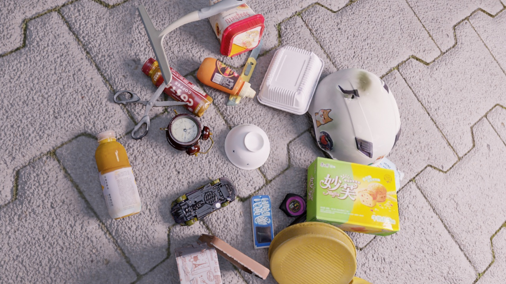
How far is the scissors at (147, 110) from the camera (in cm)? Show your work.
Edges: (135, 139), (184, 102)
Real size across the view ≈ 14.1 cm
Apparent size = √((184 − 135)² + (139 − 102)²) = 61 px
Focal length ≈ 360 px
Distance from the camera = focal length × real size / apparent size = 360 × 14.1 / 61 = 83.2 cm
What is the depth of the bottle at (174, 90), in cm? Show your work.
Edges: (144, 63), (207, 108)
Real size across the view ≈ 18.4 cm
Apparent size = √((207 − 144)² + (108 − 63)²) = 77 px
Distance from the camera = focal length × real size / apparent size = 360 × 18.4 / 77 = 86.0 cm
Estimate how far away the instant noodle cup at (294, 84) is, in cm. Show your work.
Edges: (302, 49), (279, 109)
Real size across the view ≈ 16.4 cm
Apparent size = √((302 − 279)² + (109 − 49)²) = 64 px
Distance from the camera = focal length × real size / apparent size = 360 × 16.4 / 64 = 92.2 cm
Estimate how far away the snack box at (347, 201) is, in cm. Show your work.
Edges: (307, 196), (397, 196)
Real size across the view ≈ 21.9 cm
Apparent size = 397 − 307 = 90 px
Distance from the camera = focal length × real size / apparent size = 360 × 21.9 / 90 = 87.6 cm
